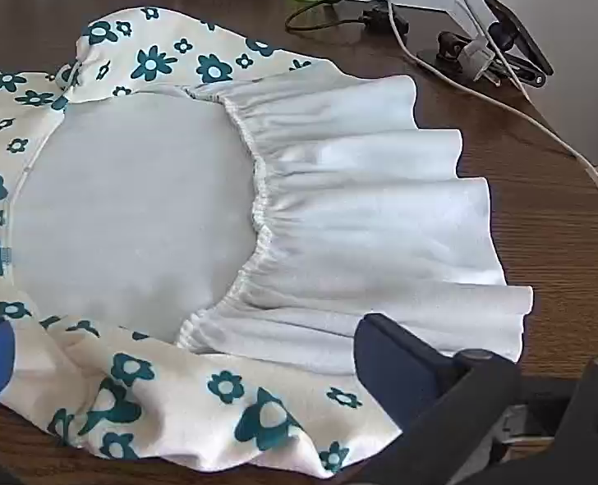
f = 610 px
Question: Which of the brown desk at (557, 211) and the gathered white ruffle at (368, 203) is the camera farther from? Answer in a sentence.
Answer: Of the brown desk at (557, 211) and the gathered white ruffle at (368, 203), the one farther from the camera is the brown desk.

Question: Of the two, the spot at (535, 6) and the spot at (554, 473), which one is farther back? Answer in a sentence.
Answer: Comparing the spot at (554, 473) and the spot at (535, 6), the more distant object is the spot at (535, 6).

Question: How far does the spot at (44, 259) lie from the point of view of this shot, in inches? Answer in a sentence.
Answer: The spot at (44, 259) lies at roughly 10.7 in from the camera.

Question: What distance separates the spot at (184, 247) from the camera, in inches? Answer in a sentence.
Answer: The spot at (184, 247) lies at roughly 11.6 in from the camera.

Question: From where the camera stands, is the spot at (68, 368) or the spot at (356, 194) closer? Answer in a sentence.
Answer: Of the spot at (68, 368) and the spot at (356, 194), the lower depth value goes to the spot at (68, 368).

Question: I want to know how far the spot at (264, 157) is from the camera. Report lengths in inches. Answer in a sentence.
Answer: The picture puts the spot at (264, 157) at a depth of 14.2 in.

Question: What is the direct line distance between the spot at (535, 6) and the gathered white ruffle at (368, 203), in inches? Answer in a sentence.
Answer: The 3D distance between the spot at (535, 6) and the gathered white ruffle at (368, 203) comes to 28.2 in.

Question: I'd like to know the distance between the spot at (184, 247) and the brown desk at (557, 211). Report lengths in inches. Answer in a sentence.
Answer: The brown desk at (557, 211) lies at a distance from the spot at (184, 247) of about 9.3 in.

